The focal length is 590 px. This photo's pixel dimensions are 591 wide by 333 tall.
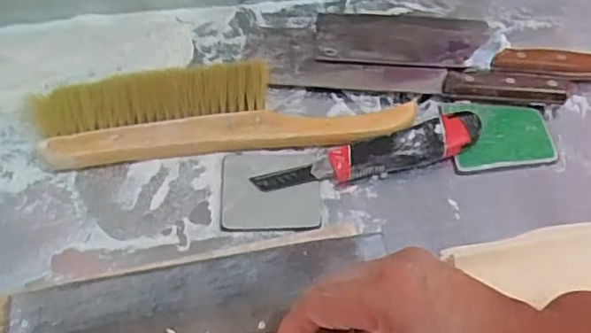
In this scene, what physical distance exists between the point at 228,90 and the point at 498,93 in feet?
0.87

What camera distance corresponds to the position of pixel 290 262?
0.43m

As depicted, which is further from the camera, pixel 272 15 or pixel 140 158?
pixel 272 15

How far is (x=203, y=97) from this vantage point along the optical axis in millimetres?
559

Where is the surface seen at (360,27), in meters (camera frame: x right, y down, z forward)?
(0.071, -0.151, 0.646)

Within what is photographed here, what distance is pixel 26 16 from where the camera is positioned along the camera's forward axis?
2.170 feet

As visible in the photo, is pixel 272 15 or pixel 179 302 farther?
pixel 272 15

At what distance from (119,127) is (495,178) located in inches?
13.40

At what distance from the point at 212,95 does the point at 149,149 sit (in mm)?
84

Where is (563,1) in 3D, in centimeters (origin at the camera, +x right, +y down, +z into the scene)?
(32.4, -20.0, 71.7)

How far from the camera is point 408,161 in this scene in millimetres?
530

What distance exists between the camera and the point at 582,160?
556 mm

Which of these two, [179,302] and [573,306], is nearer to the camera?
[573,306]

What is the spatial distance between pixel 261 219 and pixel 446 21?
1.102 ft

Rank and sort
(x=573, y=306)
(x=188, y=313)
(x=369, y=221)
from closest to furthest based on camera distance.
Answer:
(x=573, y=306)
(x=188, y=313)
(x=369, y=221)

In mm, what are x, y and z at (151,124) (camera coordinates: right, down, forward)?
(-127, -37, 524)

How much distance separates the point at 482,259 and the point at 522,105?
0.20m

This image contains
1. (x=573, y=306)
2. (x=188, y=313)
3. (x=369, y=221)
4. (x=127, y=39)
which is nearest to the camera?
(x=573, y=306)

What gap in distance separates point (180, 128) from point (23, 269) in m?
0.17

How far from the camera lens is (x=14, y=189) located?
511 millimetres

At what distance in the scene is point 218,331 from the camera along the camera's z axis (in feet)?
1.31

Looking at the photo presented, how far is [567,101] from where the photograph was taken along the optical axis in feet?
1.96

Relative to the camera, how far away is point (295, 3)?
2.208 feet
